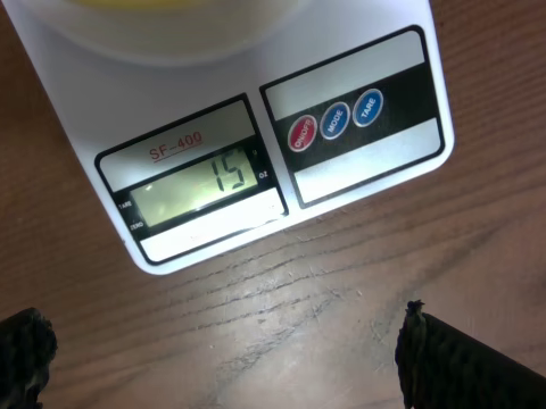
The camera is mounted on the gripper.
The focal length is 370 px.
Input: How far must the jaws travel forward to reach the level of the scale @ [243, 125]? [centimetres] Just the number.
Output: 7.9
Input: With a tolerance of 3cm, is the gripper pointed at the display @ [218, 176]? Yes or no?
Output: Yes.
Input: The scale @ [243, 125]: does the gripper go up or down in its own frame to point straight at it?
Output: up
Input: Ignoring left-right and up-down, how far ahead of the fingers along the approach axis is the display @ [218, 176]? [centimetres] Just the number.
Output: 7.5
